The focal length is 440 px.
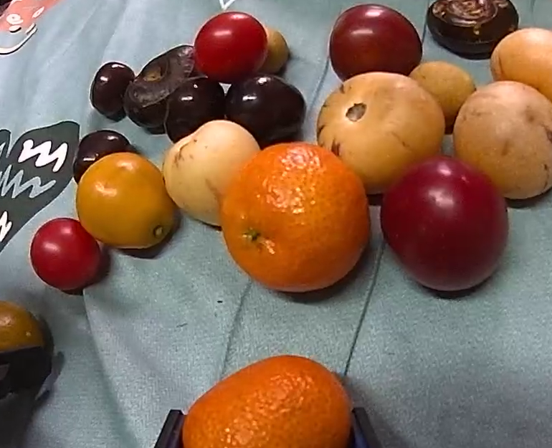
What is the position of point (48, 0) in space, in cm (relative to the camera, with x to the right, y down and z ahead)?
(-25.5, -27.3, 41.5)

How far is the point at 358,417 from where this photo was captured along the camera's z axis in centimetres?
10.3

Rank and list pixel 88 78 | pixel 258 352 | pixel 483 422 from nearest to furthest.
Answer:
pixel 483 422, pixel 258 352, pixel 88 78

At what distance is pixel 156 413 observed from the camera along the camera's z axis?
0.13m

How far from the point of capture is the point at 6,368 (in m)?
0.13

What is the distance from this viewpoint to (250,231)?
12.5cm

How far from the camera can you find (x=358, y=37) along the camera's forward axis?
16.3cm

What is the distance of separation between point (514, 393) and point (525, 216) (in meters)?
0.06

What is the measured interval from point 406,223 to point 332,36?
9.5 cm

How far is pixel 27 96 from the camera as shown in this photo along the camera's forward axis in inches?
11.55

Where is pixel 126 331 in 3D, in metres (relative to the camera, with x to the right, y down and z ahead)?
(-0.056, 0.039, 0.155)

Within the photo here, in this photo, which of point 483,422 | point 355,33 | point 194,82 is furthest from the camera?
point 194,82

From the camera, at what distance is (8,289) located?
0.630ft

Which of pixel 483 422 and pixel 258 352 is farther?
pixel 258 352

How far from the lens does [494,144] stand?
0.410 ft

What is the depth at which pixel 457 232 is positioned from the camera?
111 millimetres

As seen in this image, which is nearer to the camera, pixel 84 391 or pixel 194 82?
pixel 84 391

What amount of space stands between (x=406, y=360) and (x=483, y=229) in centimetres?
4.5

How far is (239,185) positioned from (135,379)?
7.6 centimetres

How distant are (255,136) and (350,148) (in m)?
0.04

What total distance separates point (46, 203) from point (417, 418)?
0.20 metres

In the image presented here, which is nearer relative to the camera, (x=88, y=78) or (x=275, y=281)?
(x=275, y=281)

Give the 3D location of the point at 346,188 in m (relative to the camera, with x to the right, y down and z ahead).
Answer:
(0.020, -0.010, 0.124)
